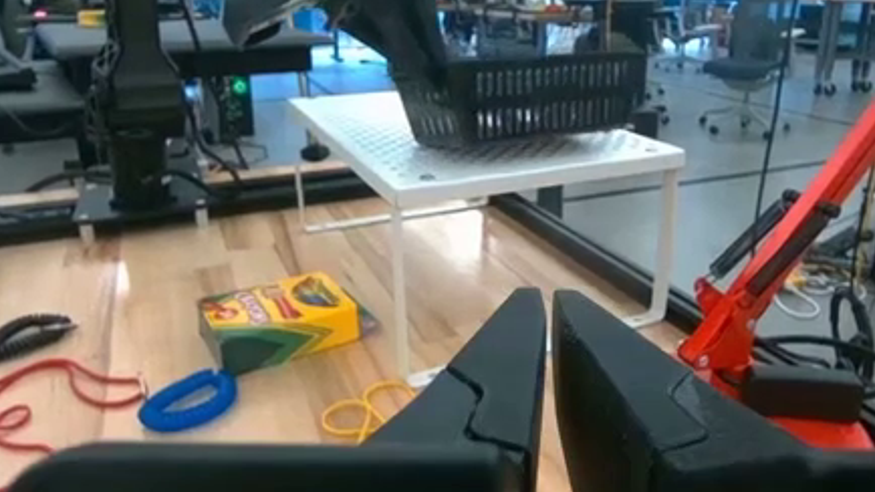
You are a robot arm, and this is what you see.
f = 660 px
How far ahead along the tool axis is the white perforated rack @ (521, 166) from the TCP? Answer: 30.4 centimetres
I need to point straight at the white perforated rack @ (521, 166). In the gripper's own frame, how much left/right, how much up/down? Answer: 0.4 centimetres right / 6.8 centimetres down
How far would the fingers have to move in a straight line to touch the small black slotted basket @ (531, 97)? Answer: 29.6 centimetres
